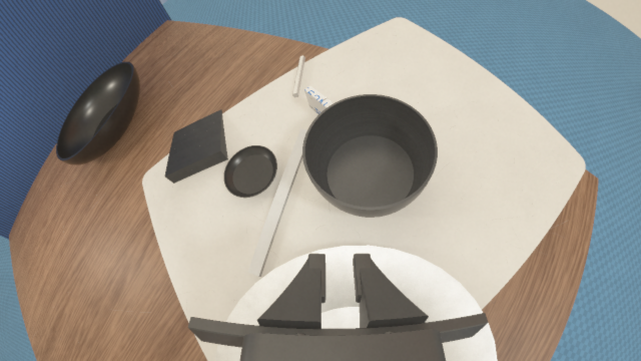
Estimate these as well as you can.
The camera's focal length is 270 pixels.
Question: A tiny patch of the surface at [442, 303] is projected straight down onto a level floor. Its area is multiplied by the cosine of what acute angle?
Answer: Approximately 8 deg.

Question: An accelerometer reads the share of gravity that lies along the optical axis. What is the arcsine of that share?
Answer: Approximately 62 deg.

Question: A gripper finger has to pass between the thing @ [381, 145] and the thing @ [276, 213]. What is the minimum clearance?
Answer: Approximately 29 millimeters.

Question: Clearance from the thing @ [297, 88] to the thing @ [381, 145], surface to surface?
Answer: Approximately 96 millimeters.

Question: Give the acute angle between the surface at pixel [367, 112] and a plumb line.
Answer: Approximately 11 deg.

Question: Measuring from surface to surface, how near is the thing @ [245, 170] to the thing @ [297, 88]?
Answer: Approximately 86 millimeters.

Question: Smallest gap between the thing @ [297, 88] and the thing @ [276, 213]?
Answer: Approximately 58 millimeters.

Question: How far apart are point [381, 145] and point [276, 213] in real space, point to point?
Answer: Approximately 131 millimeters.

